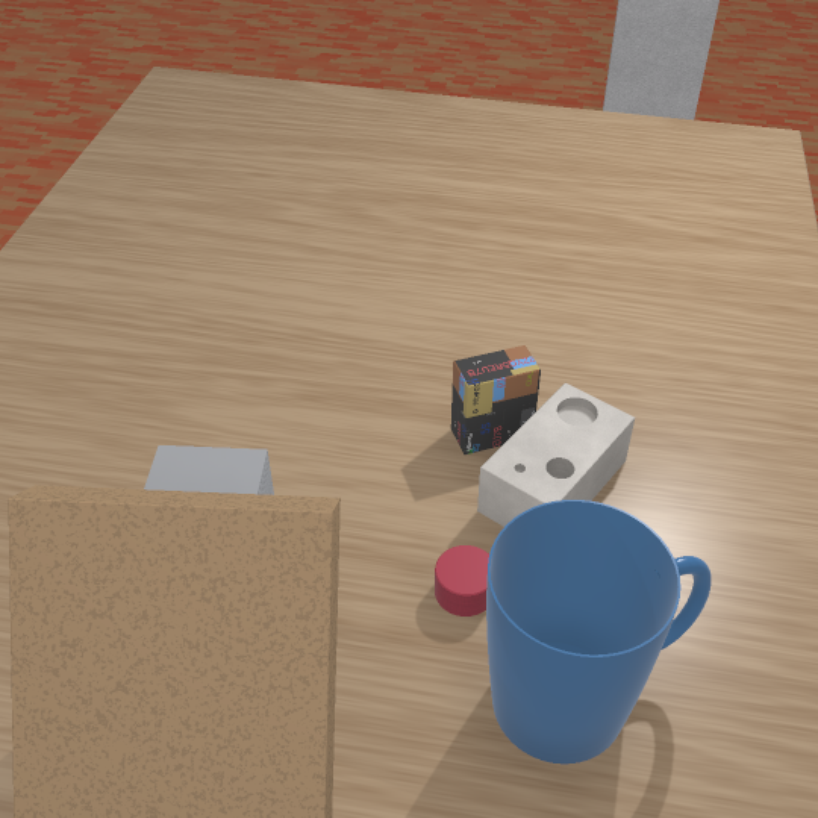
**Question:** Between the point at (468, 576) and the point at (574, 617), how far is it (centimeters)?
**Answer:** 7.2 cm

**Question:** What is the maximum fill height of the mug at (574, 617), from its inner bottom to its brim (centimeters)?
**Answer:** 12.6 cm

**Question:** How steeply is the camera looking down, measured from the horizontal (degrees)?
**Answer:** 44 deg

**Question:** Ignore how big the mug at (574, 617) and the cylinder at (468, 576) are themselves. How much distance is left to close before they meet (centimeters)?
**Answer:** 3.4 cm

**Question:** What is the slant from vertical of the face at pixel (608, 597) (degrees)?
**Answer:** 5 deg

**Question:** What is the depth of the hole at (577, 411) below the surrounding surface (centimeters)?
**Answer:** 0.8 cm

